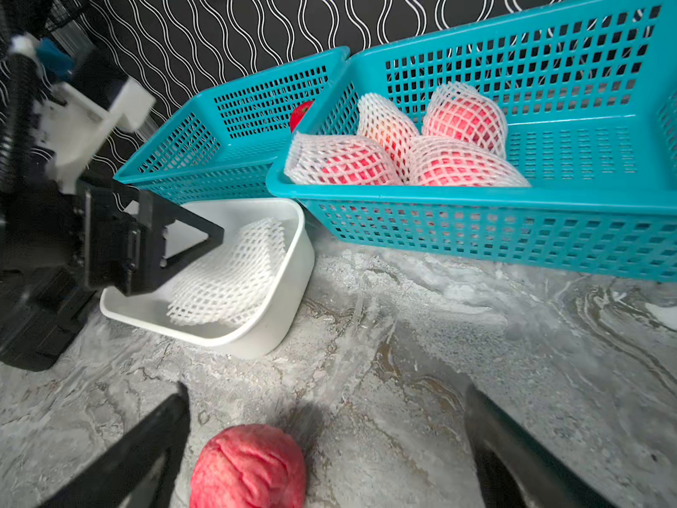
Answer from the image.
Give me the depth of point 341,151.
(A) 5 inches (B) 20 inches (C) 10 inches
(C)
How far is point 162,466 from me, looking through this camera?
(A) 3 inches (B) 2 inches
(A)
How much distance separates the camera from point 172,194?
(A) 27 inches (B) 17 inches (C) 11 inches (D) 43 inches
(B)
Please tell me the depth of point 340,53 as seen from the camera.
(A) 34 inches (B) 16 inches (C) 24 inches
(B)
